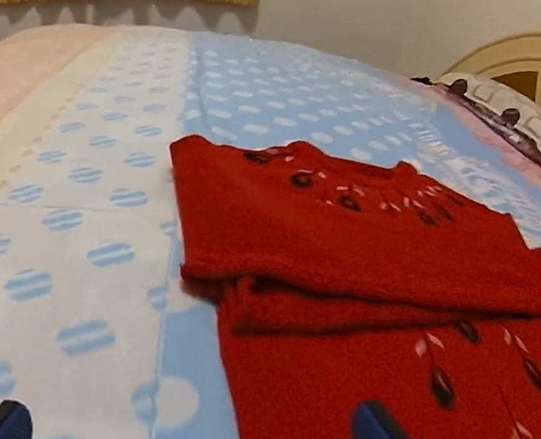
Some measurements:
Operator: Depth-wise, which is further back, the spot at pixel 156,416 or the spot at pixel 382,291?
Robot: the spot at pixel 382,291
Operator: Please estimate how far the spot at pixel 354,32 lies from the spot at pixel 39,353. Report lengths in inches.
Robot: 95.9 inches
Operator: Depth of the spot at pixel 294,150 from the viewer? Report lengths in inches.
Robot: 16.6 inches
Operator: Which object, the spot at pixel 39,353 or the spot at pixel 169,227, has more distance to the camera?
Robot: the spot at pixel 169,227
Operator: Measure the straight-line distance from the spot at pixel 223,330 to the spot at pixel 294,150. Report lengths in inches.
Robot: 10.5 inches
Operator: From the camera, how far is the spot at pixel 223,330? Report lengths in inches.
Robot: 7.8 inches
